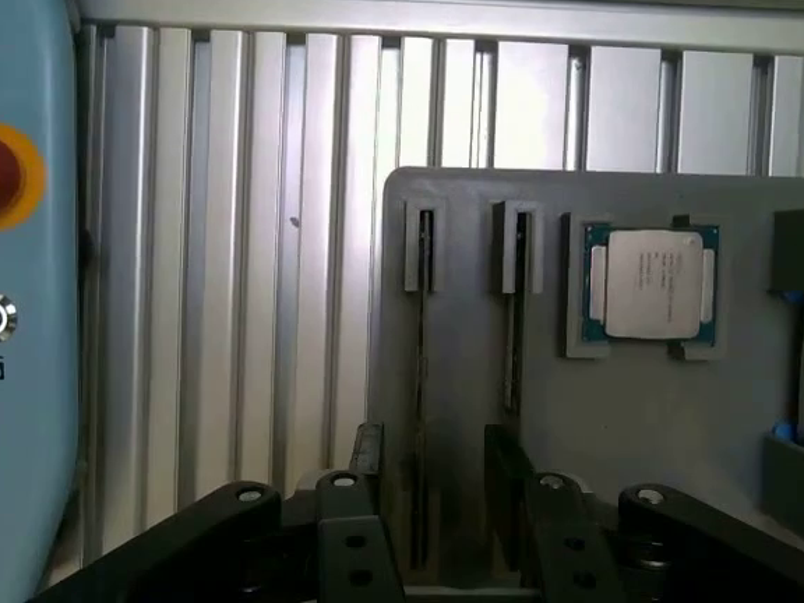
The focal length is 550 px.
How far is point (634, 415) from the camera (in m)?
0.23
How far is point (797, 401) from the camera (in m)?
0.23
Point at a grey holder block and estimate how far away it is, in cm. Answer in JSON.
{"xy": [803, 480], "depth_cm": 20.6}
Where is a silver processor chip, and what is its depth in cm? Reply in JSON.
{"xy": [653, 268], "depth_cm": 21.3}
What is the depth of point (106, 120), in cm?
23.7
